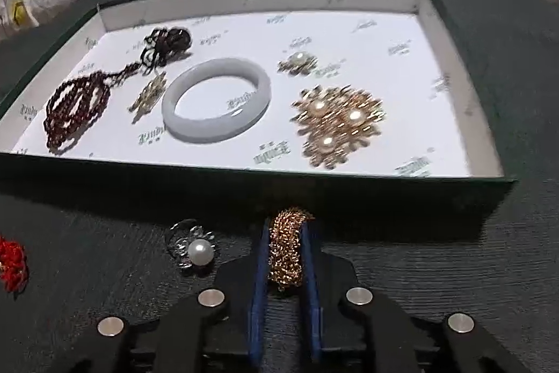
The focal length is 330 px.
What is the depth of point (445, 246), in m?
0.126
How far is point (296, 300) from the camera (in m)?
0.120
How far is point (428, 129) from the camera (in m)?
0.168
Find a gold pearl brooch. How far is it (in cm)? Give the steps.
Position in the image: (339, 120)
Opposite edges: (301, 134), (381, 109)
Apparent size = √((381 − 301)² + (134 − 109)²) = 84 px
Physical size ≈ 4.6 cm
Depth = focal length × physical size ÷ apparent size = 330 × 4.6 ÷ 84 = 18.1 cm
